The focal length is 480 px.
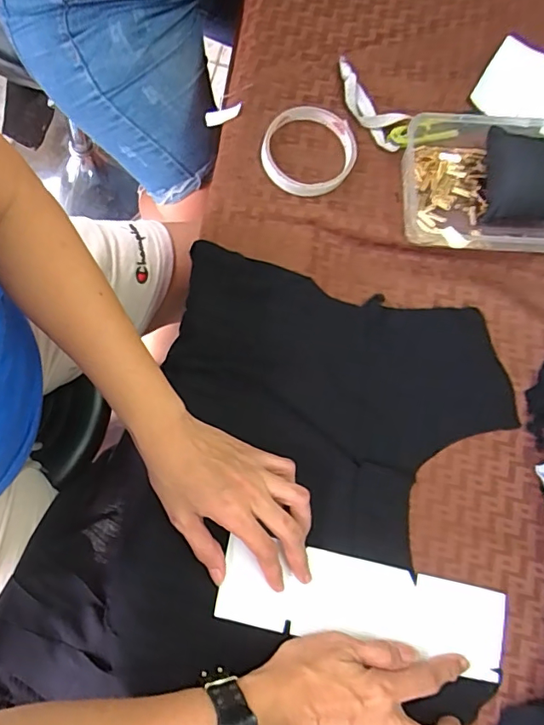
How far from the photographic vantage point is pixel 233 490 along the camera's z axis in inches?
14.45

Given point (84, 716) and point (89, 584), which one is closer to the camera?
point (84, 716)

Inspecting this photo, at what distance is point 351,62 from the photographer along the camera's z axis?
0.504m

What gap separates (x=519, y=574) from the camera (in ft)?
1.488

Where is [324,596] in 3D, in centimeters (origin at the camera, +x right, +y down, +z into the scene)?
(3.4, 19.8, 41.2)

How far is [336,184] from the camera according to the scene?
47.3 centimetres

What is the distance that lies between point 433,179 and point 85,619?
0.540 metres

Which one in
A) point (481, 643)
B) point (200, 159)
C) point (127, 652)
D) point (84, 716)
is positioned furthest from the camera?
point (200, 159)

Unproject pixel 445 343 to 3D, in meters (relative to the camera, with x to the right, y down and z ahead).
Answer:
(0.139, -0.013, 0.480)

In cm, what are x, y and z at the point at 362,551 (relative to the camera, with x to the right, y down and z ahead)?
(6.4, 16.1, 42.3)

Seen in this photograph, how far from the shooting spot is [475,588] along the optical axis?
0.442 metres

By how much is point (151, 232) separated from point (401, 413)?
350 millimetres

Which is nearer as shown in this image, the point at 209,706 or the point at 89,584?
the point at 209,706

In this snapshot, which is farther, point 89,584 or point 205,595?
point 89,584

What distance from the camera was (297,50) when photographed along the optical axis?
0.503 metres

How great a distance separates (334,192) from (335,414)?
203mm

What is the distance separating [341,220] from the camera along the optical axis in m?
0.476

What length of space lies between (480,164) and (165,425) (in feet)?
1.260

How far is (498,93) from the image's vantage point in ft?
1.759

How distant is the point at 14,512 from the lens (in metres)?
0.454

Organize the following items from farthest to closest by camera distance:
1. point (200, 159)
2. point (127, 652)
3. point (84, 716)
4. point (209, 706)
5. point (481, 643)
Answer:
point (200, 159) > point (481, 643) > point (127, 652) > point (209, 706) > point (84, 716)

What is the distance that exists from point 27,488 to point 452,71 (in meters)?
0.613

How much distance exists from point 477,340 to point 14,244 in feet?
1.328
